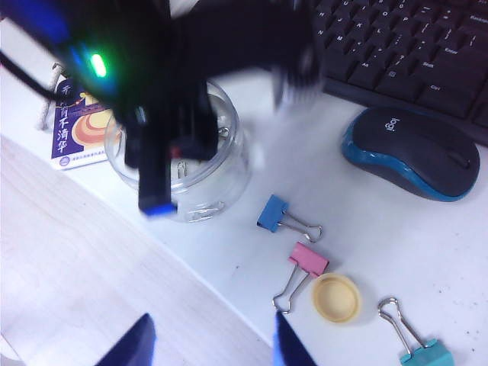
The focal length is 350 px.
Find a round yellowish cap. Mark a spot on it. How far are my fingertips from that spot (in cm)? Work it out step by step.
Where the fingertips would meet: pixel (216, 316), depth ≈ 9.6 cm
Round yellowish cap: pixel (335, 298), depth ≈ 23.6 cm
Forward = object depth - fingertip depth = 23.6 - 9.6 = 14.0 cm
Right of the fingertips ≈ 6.8 cm
Down from the fingertips ≈ 4.2 cm
Distance = √(forward² + right² + down²) = √(14.0² + 6.8² + 4.2²) = 16.1 cm
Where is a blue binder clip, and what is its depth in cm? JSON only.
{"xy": [271, 214], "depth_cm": 26.7}
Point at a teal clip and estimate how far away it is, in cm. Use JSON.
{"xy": [426, 354], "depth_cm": 21.0}
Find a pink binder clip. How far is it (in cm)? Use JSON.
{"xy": [306, 260], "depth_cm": 24.7}
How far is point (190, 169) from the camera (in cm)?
24.4
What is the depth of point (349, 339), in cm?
22.7
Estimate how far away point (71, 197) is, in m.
0.391
